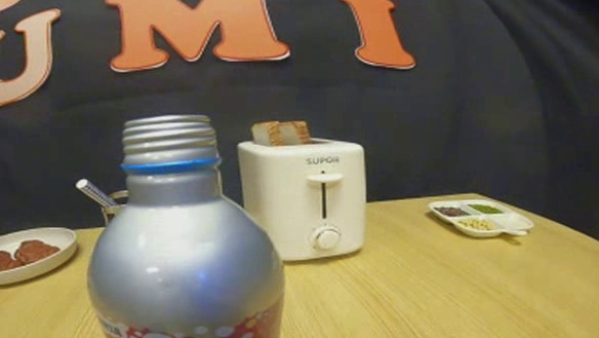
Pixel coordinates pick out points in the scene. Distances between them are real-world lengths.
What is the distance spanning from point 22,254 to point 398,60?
2.659 feet

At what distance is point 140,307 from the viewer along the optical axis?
69mm

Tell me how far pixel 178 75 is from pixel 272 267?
22.88 inches

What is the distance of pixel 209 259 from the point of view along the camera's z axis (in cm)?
8.0

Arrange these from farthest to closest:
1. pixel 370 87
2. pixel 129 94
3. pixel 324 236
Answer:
pixel 370 87
pixel 129 94
pixel 324 236

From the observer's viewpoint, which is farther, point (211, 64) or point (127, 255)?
point (211, 64)

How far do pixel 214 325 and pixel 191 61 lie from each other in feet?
2.017

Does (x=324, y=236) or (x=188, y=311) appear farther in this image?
(x=324, y=236)

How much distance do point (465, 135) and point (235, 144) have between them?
53.1 cm

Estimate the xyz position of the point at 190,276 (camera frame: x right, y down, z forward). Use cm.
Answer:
(-2.6, 3.5, 7.5)

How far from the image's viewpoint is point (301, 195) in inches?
12.57

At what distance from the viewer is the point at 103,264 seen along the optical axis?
0.076 meters

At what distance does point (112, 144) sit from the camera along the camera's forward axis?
1.819ft

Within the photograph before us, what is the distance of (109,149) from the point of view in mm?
554

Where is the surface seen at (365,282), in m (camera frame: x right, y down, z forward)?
(0.065, 0.124, 0.274)

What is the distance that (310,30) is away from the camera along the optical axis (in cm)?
61.5

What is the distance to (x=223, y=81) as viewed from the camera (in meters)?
0.585
